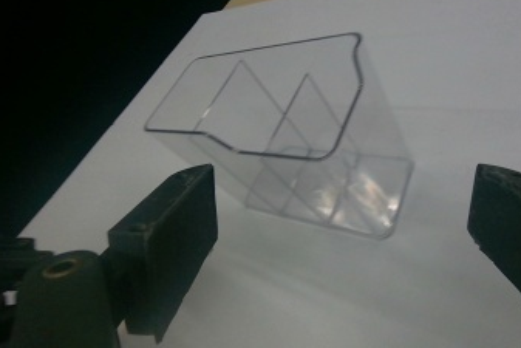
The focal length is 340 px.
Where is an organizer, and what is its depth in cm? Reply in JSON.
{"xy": [286, 164], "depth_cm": 15.7}
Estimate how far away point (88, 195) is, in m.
0.408
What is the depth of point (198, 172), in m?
0.087
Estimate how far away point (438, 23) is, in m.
0.286
